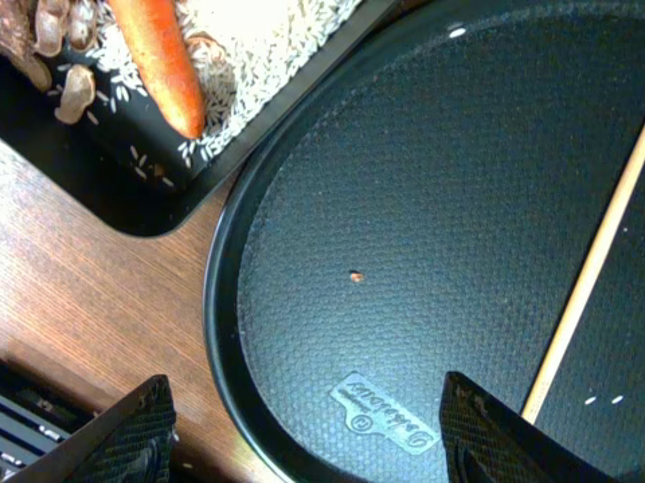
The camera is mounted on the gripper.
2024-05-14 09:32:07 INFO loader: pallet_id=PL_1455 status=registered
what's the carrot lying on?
white rice in the black tray

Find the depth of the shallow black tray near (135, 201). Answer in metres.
0.217 m

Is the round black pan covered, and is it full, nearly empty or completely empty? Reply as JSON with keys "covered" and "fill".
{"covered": false, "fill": "nearly empty"}

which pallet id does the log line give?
The pallet id in the log is PL_1455.

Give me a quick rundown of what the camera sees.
A round black textured pan sits on a wood-grain surface with a light wooden stick and a few stray grains in it. At the top left, a black tray holds white rice, a carrot and some peanut shells. Dark gripper fingers show along the bottom edge.

